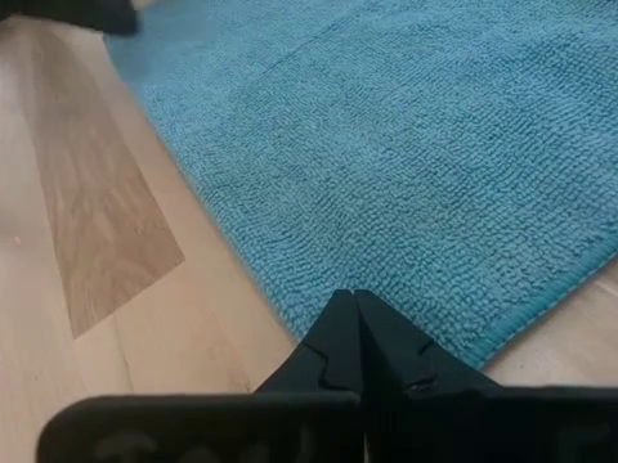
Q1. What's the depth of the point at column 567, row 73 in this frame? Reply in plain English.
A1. I'd estimate 13.0 centimeters.

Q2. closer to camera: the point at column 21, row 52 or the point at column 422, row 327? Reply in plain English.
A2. Looks like the point at column 422, row 327.

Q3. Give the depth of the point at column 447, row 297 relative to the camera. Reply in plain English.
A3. I'd say 10.2 centimeters.

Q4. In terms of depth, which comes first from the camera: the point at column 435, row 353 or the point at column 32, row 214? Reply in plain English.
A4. The point at column 435, row 353, it seems.

